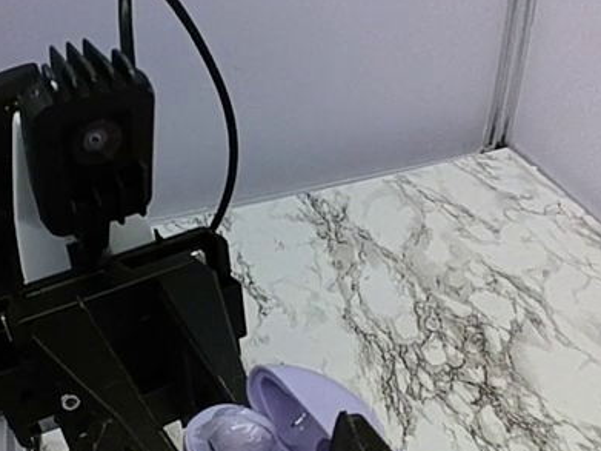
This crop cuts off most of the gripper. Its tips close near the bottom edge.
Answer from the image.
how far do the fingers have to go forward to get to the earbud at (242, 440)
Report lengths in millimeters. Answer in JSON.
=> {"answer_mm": 12}
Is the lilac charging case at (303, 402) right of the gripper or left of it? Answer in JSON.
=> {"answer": "right"}
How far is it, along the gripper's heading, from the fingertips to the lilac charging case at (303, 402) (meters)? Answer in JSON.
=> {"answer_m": 0.016}
